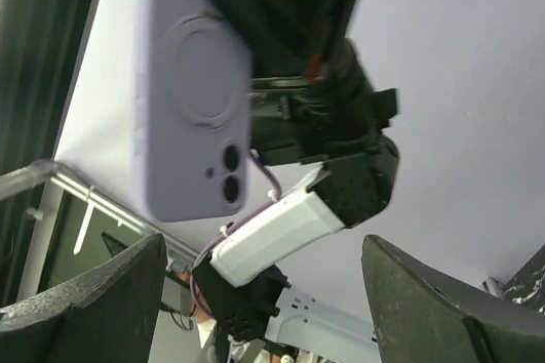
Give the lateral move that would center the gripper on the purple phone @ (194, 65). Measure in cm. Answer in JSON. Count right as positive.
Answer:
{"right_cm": -3.4}
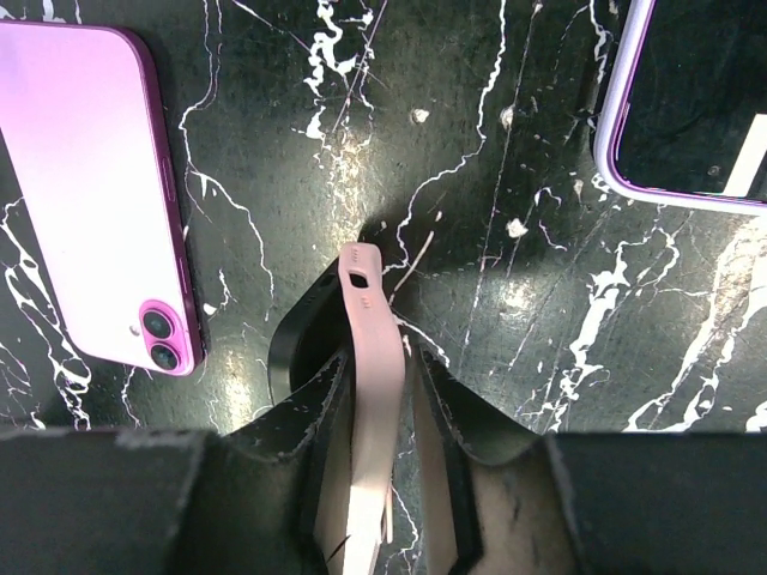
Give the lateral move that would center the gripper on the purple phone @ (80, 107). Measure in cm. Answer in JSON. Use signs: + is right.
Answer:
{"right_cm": -11.1}
